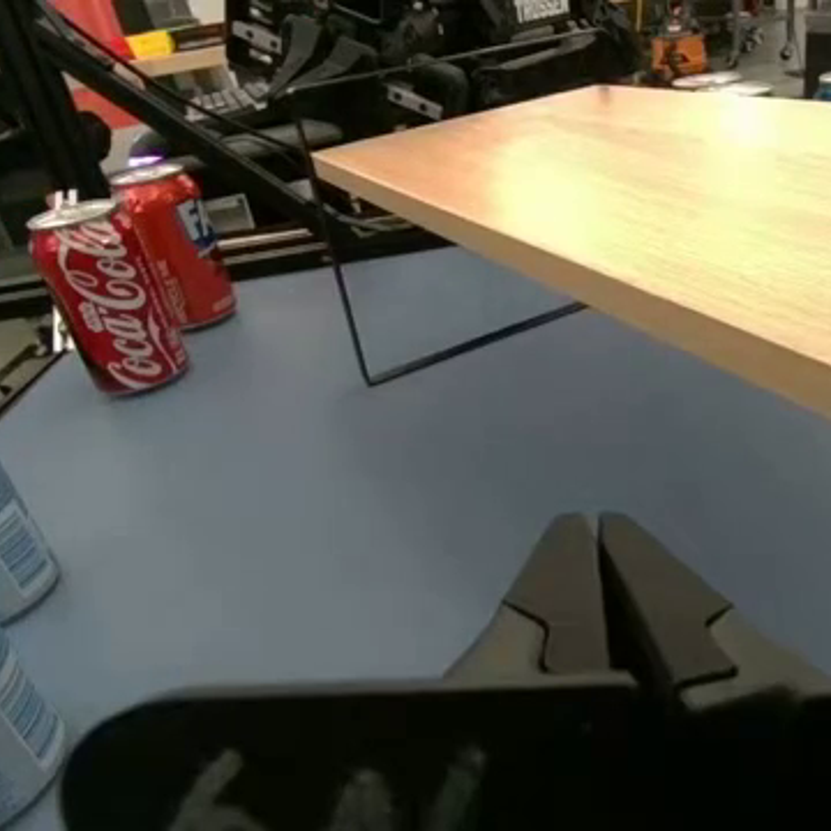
Width-wise, the red can @ (88, 252) comes in at 60 mm.
Taking its longest dimension, the red can @ (88, 252) measures about 132 mm.
Looking through the camera, the red can @ (88, 252) is about 487 mm away.
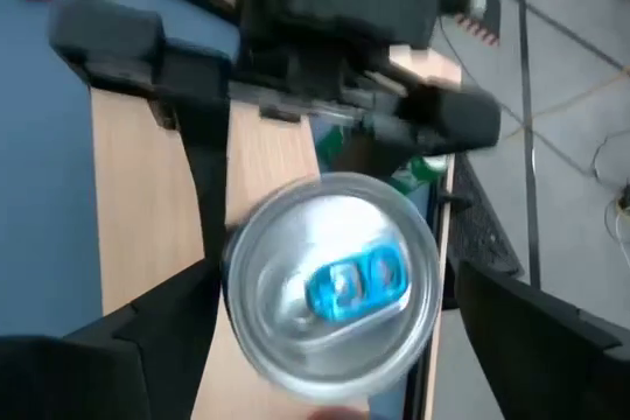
Width-wise, the can @ (333, 279) comes in at 58 mm.
Looking through the camera, the can @ (333, 279) is about 94 mm away.
